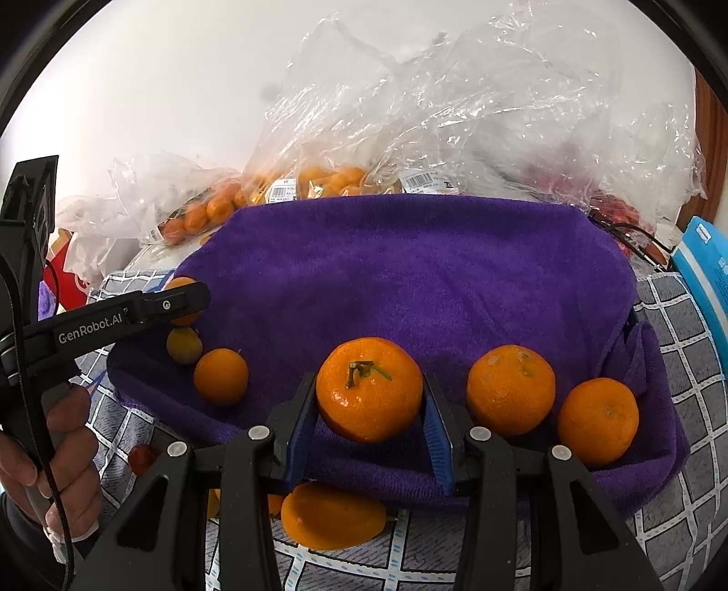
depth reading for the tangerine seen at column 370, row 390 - 96 millimeters
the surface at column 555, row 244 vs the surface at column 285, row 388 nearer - the surface at column 285, row 388
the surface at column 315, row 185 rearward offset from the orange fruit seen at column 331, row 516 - 185 millimeters
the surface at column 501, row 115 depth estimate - 163 millimeters
